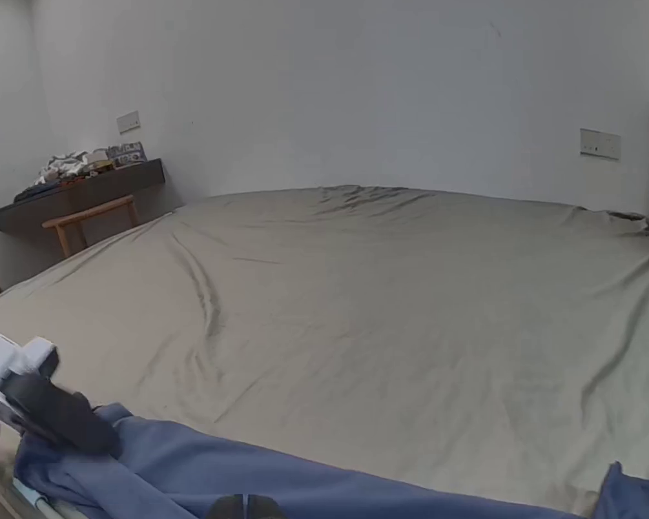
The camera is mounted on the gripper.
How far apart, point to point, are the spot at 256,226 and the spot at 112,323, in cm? My estimate is 56.9 centimeters.
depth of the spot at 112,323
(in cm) Maybe 55.7 centimeters.
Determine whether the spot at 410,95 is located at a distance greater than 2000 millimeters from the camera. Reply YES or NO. NO.
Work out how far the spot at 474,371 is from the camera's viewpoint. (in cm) Looks like 38.9 centimeters.
